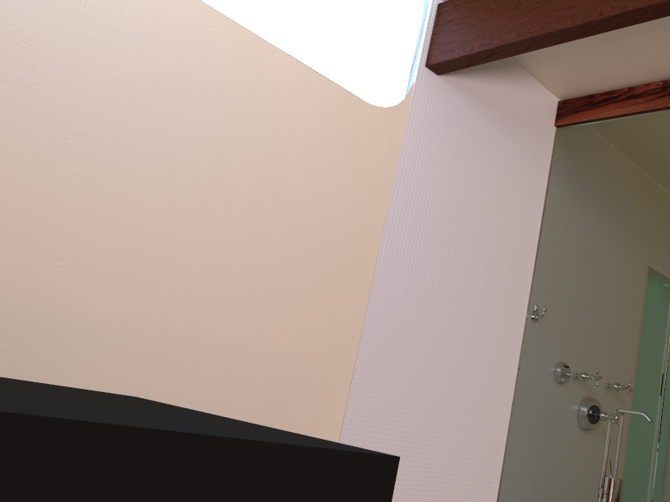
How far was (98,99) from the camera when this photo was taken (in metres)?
1.95

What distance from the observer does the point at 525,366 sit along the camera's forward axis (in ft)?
10.8

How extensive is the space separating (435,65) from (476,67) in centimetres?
36

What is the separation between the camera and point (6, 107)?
1.79 metres

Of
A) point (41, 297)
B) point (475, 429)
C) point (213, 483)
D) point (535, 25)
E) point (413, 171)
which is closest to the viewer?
point (213, 483)

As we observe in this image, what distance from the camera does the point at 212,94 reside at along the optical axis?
2.21m

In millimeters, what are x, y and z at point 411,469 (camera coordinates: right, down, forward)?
(301, 861, 2786)

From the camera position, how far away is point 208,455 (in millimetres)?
836

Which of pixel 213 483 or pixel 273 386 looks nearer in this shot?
pixel 213 483

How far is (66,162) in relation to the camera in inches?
74.0

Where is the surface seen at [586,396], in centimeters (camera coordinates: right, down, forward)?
(108, 63, 304)

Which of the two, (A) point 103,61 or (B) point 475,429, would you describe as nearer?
(A) point 103,61

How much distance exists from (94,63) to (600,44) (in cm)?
218

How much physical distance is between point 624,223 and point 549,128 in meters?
0.67

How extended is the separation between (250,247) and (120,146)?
0.51 meters

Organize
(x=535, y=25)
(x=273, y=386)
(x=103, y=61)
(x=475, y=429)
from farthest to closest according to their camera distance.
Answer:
(x=475, y=429)
(x=535, y=25)
(x=273, y=386)
(x=103, y=61)

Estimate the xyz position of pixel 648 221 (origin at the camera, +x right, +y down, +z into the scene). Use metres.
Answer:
(1.37, -0.13, 3.10)

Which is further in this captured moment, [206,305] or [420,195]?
[420,195]

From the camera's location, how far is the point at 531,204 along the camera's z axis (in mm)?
3432

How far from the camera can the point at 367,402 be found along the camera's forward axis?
8.60ft

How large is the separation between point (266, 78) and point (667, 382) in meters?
1.95

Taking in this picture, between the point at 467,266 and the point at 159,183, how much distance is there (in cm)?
148

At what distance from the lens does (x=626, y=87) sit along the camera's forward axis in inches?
134
